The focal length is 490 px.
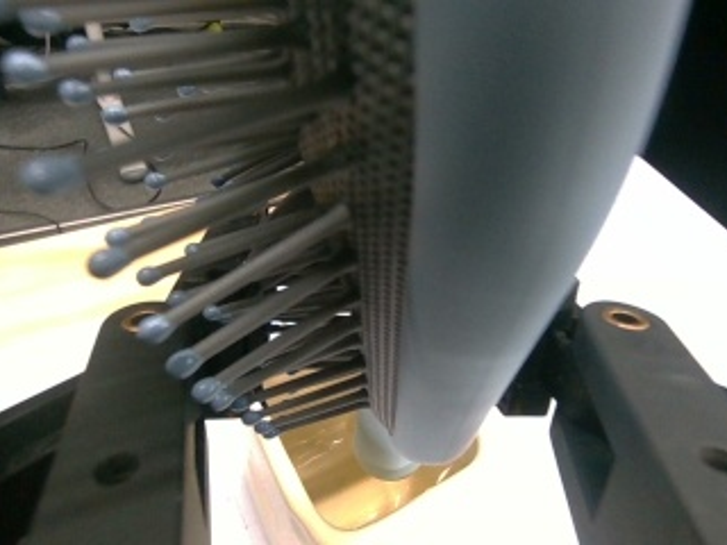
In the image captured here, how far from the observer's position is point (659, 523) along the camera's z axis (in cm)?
5.5

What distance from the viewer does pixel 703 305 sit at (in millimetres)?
412

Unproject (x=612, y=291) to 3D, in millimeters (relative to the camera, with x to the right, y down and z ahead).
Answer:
(197, 15, 404)

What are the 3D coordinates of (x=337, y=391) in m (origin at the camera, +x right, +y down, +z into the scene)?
(-0.005, 0.023, 0.095)

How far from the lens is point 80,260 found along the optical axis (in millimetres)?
347

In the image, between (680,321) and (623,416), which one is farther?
(680,321)

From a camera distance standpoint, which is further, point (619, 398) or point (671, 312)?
point (671, 312)

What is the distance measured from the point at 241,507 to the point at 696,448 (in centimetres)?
24.2

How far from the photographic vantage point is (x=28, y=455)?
6.4cm

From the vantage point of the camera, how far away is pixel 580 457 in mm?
77

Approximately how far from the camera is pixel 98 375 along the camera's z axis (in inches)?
2.58

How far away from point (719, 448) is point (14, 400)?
0.314m

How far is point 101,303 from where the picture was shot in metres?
0.328

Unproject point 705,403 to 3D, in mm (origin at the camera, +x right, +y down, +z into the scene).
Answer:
(43, 17, 65)

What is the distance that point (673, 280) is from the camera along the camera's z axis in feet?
1.391

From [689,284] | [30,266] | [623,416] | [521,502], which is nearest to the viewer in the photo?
[623,416]

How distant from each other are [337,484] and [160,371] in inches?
8.82

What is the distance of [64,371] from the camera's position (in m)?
0.277

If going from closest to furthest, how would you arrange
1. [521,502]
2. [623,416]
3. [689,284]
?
[623,416], [521,502], [689,284]

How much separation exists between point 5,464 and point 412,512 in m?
0.133

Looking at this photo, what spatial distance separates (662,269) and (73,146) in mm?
1472

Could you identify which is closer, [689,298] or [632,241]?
[689,298]
